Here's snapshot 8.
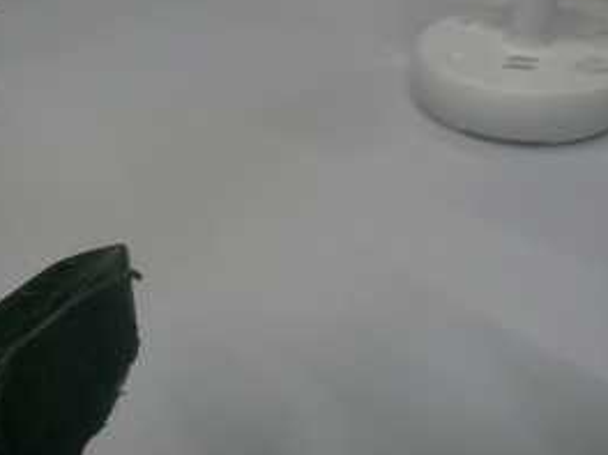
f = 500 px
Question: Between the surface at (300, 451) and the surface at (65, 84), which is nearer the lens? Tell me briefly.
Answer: Going with the surface at (300, 451).

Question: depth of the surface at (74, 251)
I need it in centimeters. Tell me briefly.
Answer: Roughly 21.5 cm.

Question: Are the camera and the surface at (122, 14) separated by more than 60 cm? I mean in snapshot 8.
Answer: no

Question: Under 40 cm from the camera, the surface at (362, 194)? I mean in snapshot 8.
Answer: yes

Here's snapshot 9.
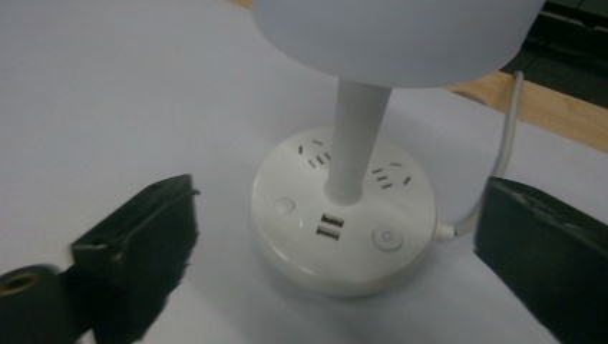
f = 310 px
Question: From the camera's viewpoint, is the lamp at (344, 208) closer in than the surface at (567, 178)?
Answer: yes

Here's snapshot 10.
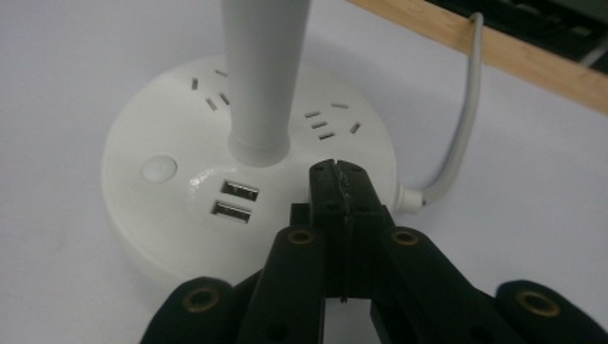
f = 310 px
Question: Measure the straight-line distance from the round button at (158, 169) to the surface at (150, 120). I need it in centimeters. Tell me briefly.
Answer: Roughly 2.4 cm.

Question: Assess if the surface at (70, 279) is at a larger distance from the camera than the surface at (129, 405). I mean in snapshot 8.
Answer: no

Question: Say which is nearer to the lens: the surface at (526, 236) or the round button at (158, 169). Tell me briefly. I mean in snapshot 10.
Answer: Should be the round button at (158, 169).

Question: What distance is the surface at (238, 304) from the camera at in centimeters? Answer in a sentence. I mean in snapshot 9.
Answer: It's about 18.3 cm away.

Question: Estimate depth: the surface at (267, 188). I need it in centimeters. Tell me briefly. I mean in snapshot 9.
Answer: 19.7 cm from the camera.

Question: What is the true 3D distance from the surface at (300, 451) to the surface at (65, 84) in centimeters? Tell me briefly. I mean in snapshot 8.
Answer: Looks like 30.2 cm.

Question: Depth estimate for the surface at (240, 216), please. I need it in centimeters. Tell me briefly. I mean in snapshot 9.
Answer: Maybe 21.8 cm.

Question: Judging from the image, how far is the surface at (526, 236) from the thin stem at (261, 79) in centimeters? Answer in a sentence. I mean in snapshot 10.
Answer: They're about 15.4 cm apart.

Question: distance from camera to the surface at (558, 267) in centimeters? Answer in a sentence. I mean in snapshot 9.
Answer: It's 6.6 cm away.

